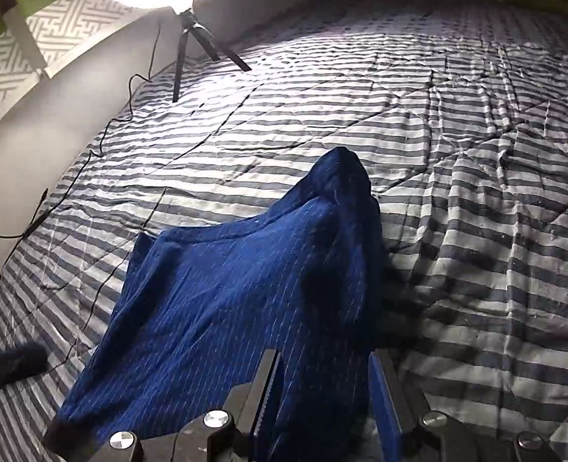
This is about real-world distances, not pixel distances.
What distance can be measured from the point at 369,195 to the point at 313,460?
0.165m

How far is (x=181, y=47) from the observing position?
1.827 ft

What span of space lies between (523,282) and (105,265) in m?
0.382

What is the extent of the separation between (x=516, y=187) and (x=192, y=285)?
0.883 ft

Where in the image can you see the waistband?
[63,435]

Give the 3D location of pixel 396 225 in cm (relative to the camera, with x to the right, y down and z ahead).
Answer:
(8.1, -0.5, 22.1)

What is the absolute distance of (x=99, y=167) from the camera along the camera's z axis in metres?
0.508

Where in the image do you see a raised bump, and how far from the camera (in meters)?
[343,171], 0.204 meters

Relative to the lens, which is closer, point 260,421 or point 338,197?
point 260,421

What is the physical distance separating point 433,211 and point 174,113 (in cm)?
48.0

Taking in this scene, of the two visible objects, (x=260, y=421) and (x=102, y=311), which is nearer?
(x=260, y=421)

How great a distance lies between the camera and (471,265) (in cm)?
18.1

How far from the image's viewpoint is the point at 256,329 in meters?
0.178

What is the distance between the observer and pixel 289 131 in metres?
0.355

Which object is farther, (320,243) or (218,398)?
(320,243)

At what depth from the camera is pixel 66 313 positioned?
29.4cm

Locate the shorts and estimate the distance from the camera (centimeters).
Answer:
[230,310], 19.2 centimeters

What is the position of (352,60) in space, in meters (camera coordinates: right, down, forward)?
(0.101, -0.283, 0.462)

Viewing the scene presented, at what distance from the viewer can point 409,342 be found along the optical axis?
166mm

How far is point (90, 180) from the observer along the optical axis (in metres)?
0.491
